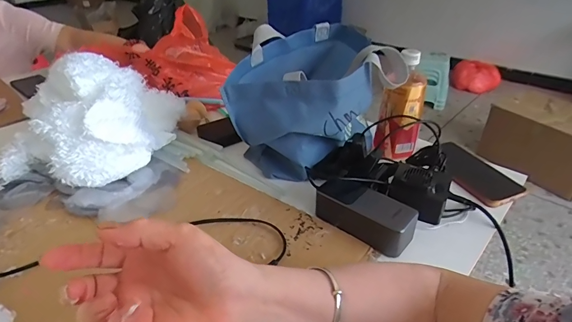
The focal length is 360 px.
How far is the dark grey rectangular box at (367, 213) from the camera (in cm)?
48.1
